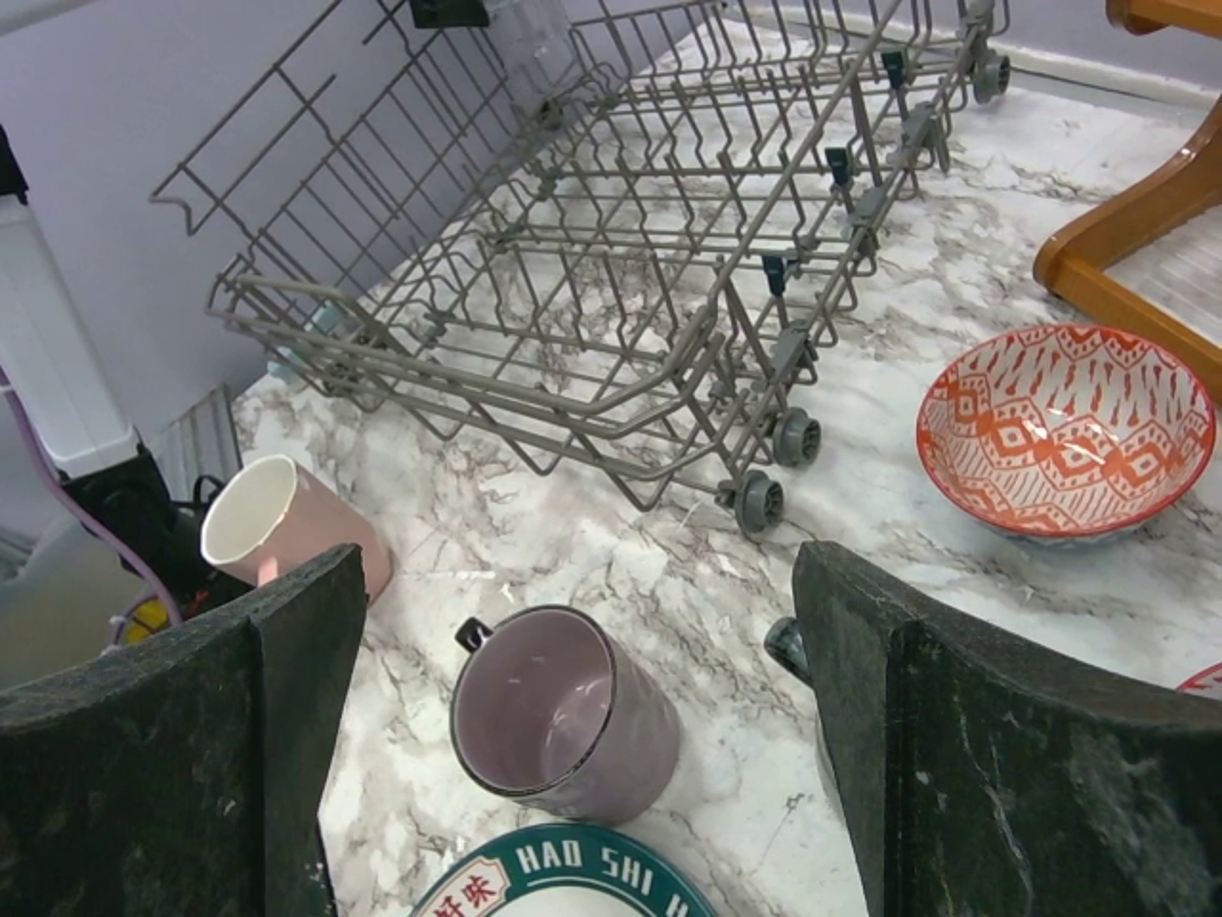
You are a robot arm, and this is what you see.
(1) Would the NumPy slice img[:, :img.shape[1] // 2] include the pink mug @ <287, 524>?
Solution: yes
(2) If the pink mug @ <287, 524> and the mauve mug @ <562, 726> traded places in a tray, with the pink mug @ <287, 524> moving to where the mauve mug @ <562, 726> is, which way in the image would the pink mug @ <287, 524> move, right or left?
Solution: right
